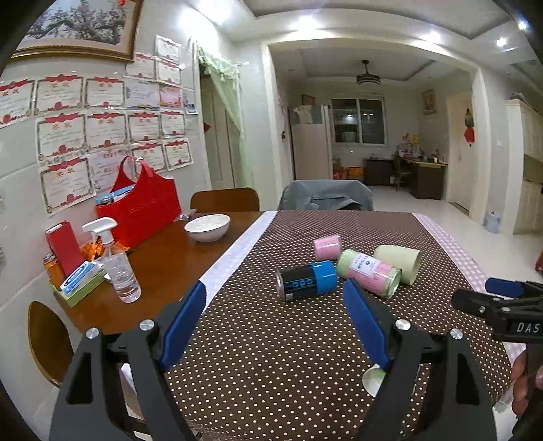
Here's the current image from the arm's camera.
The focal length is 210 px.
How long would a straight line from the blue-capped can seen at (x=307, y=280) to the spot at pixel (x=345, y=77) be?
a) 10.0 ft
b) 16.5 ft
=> b) 16.5 ft
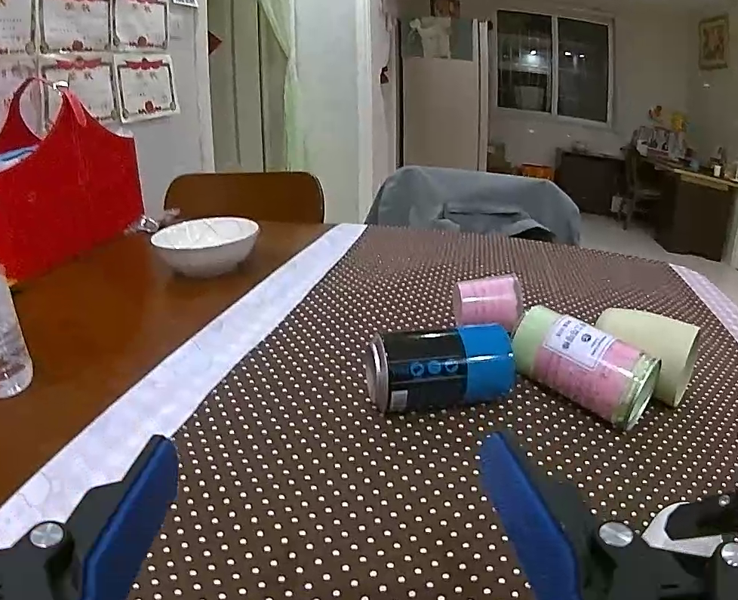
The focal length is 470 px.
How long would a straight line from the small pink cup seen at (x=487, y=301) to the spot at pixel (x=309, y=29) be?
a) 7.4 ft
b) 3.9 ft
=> a) 7.4 ft
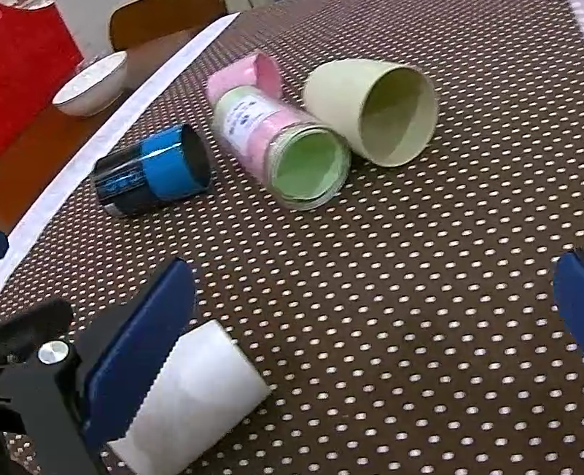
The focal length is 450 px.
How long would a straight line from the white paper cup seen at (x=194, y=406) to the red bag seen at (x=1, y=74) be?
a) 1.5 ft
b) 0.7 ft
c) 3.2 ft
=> c) 3.2 ft
